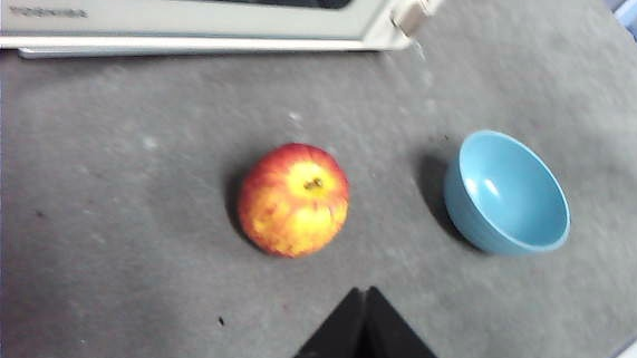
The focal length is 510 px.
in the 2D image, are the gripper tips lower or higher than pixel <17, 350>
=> higher
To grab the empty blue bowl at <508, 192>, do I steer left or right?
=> right
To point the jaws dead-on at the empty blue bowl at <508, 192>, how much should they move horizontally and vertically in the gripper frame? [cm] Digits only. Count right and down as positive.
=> (14.0, 11.8)
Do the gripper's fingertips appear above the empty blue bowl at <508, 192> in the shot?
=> no
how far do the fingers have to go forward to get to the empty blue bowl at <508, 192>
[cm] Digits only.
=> 36.2
